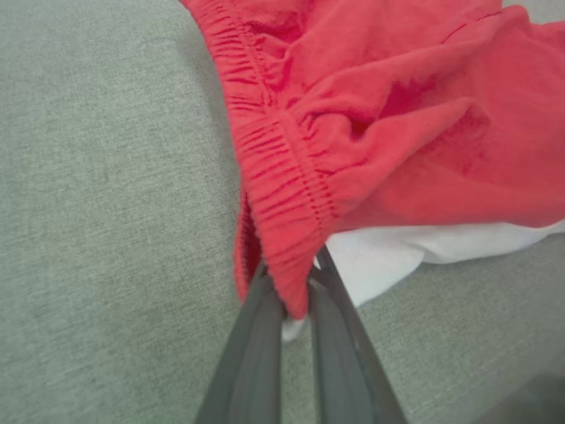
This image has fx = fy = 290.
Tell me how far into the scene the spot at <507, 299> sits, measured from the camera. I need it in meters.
Roughly 0.117 meters.
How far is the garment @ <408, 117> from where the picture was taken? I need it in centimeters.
Roughly 11.3 centimeters.
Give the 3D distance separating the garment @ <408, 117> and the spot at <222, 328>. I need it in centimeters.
Roughly 10.5 centimeters.
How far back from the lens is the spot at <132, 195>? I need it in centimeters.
Roughly 11.5 centimeters.
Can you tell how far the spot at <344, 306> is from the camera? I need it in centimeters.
Roughly 6.9 centimeters.
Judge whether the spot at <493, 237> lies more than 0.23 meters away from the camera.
No.
